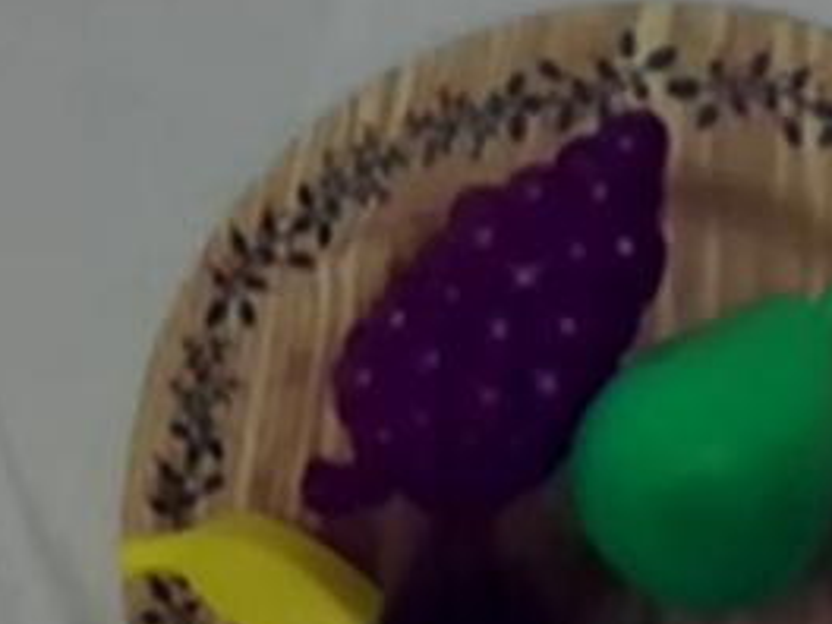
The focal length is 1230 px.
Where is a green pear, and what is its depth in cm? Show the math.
Position in the image: (710, 442)
Edges: (700, 606), (718, 320)
Apparent size = √((718 − 700)² + (606 − 320)²) = 287 px
True size ≈ 7.6 cm
Distance = focal length × true size ÷ apparent size = 1230 × 7.6 ÷ 287 = 32.6 cm
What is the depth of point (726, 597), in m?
0.301
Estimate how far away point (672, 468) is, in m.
0.299
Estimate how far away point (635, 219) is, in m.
0.326
